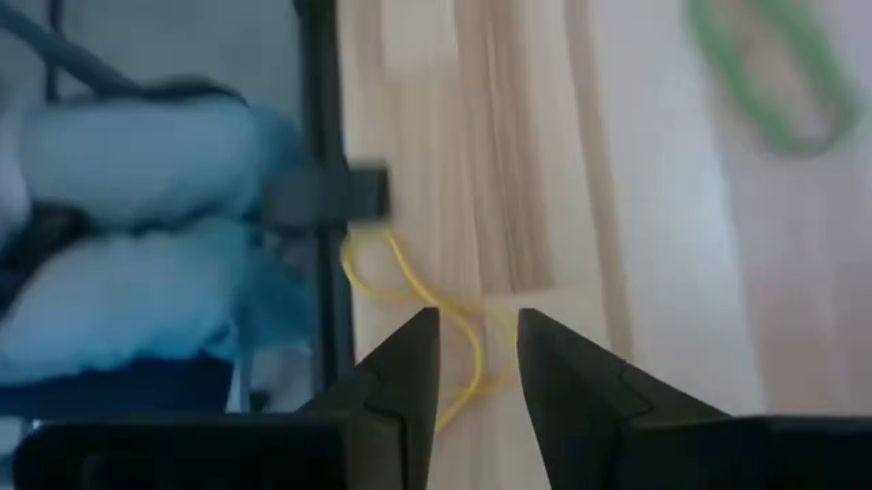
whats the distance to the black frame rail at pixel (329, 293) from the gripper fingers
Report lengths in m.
0.100 metres
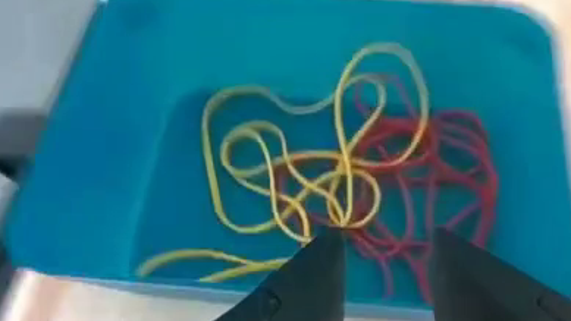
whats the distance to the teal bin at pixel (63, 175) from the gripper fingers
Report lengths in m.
0.124 metres
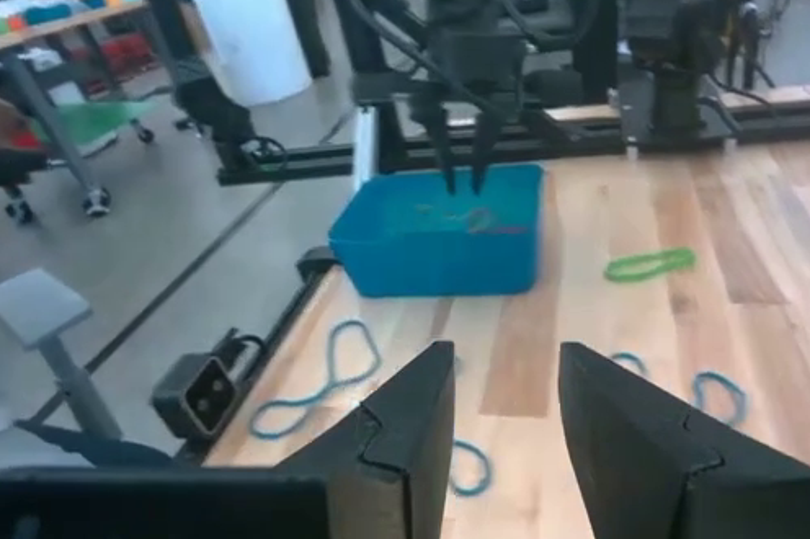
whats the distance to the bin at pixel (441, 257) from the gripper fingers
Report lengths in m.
0.338 metres
